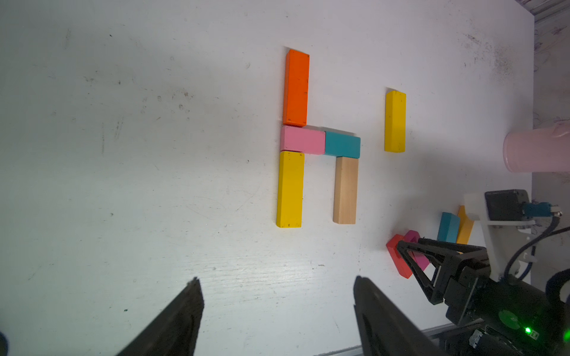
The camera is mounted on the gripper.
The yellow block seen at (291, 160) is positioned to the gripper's right.
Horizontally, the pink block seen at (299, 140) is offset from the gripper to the right.
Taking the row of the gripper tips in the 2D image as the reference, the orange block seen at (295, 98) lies above it.
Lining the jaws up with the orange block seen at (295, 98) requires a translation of 1.7 cm to the right and 5.6 cm up.
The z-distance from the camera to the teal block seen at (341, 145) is 27.6 cm.
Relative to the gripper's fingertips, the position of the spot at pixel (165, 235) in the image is higher.
